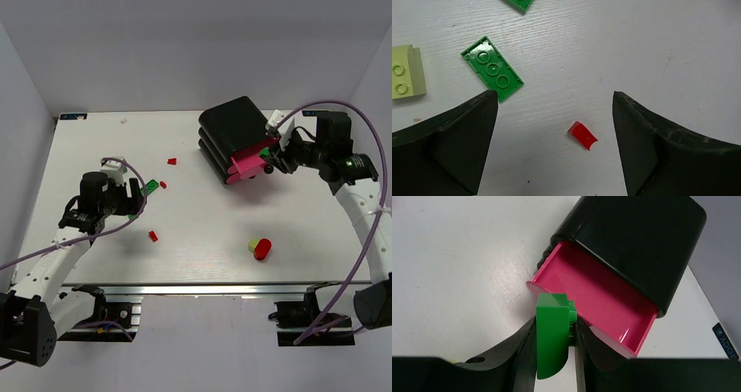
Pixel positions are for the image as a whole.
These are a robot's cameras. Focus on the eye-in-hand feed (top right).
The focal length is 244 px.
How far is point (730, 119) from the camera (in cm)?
33.2
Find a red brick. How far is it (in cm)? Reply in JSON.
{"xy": [583, 135], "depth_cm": 26.9}
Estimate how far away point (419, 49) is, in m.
0.242
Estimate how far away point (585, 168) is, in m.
0.279
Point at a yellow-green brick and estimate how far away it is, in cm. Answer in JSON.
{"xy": [394, 73], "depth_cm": 20.1}
